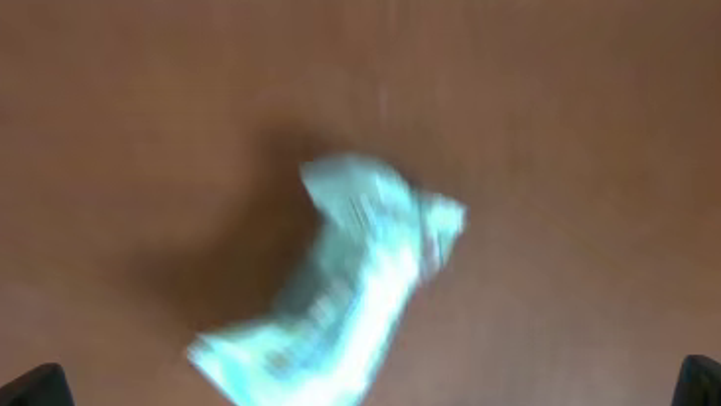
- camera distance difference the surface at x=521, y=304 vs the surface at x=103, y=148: 51 mm
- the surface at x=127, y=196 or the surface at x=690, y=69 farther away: the surface at x=690, y=69
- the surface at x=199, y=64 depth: 281 mm
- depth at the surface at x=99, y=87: 269 mm
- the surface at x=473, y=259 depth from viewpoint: 313 mm
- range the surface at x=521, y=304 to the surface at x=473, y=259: 34 mm
